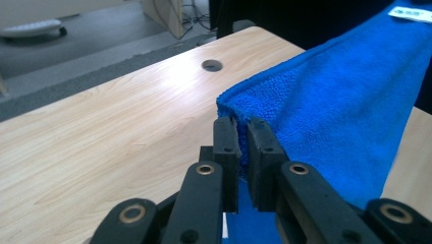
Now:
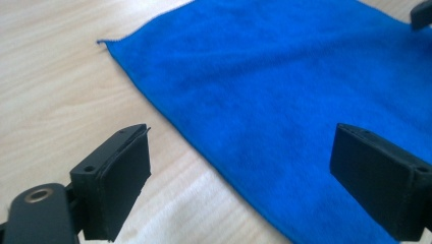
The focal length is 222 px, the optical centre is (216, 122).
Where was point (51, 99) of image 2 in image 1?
[96, 196]
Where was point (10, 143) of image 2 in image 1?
[71, 231]
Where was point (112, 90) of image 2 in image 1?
[136, 191]
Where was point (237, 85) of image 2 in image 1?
hidden
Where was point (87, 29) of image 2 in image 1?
[118, 139]
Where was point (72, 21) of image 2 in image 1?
[108, 132]
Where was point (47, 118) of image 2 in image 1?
[94, 211]
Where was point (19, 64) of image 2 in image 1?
[74, 168]
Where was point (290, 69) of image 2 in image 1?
hidden
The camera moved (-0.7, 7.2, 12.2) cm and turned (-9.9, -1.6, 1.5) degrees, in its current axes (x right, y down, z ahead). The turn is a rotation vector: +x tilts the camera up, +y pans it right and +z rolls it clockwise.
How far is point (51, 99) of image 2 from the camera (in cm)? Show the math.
In image 1: (96, 196)
Lens distortion: small
Without the rotation = (96, 196) rotated by (9.9, 1.6, -1.5) degrees = (110, 157)
Shift in x = 110 - 51 = 59 px
Pixels from centre = 110 - 216 = -106 px
Depth = (focal length * move right - pixels from centre * move ahead) / shift = (222 * (-0.7) - (-106) * 12.2) / 59 = (-155.4 - (-1293.2)) / 59 = 1137.8 / 59 = 19.3 cm
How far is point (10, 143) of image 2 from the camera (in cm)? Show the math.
In image 1: (71, 231)
Lens distortion: small
Without the rotation = (71, 231) rotated by (9.9, 1.6, -1.5) degrees = (91, 189)
Shift in x = 91 - 10 = 81 px
Pixels from centre = 91 - 216 = -125 px
Depth = (focal length * move right - pixels from centre * move ahead) / shift = (222 * (-0.7) - (-125) * 12.2) / 81 = (-155.4 - (-1525)) / 81 = 1369.6 / 81 = 16.9 cm
